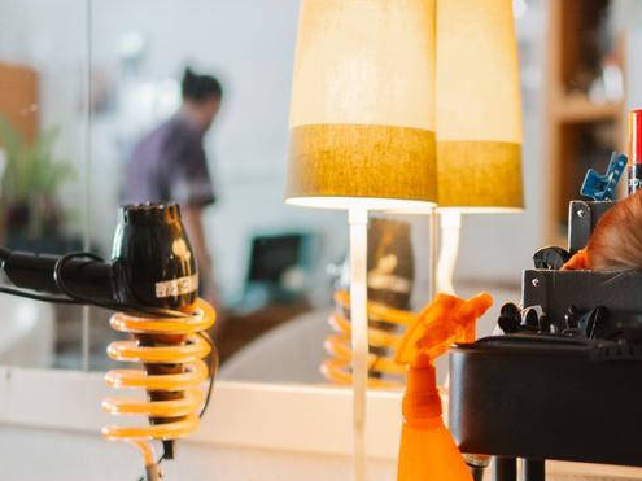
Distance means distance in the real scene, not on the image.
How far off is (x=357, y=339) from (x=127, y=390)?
21.9 inches

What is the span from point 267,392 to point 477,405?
2.15ft

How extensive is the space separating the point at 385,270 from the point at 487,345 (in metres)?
0.60

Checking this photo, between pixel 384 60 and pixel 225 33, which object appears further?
pixel 225 33

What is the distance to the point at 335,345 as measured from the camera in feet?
5.41

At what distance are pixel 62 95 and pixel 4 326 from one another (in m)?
0.77

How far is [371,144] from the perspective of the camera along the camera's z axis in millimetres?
1292

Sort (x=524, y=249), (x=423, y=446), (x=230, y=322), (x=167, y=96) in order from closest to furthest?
(x=423, y=446), (x=524, y=249), (x=230, y=322), (x=167, y=96)

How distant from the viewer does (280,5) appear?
3315 millimetres

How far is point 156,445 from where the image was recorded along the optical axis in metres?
1.54

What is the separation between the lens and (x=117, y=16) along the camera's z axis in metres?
3.51

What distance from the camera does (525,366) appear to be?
3.29 ft

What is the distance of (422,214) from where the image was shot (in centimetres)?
158

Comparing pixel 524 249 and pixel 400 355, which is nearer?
pixel 400 355

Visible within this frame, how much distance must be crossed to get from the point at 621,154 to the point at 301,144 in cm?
32

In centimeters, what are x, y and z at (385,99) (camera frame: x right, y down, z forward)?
(6, -14, 130)

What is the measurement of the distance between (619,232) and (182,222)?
0.57 metres

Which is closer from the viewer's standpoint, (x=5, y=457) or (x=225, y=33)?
(x=5, y=457)

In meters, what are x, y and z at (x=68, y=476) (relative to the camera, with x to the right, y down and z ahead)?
(-0.36, 0.33, 1.87)

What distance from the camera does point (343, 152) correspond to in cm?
129

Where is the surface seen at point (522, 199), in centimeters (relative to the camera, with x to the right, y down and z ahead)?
(23, -5, 152)

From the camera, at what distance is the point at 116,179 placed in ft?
9.34

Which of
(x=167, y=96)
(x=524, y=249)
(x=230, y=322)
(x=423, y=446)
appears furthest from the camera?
(x=167, y=96)
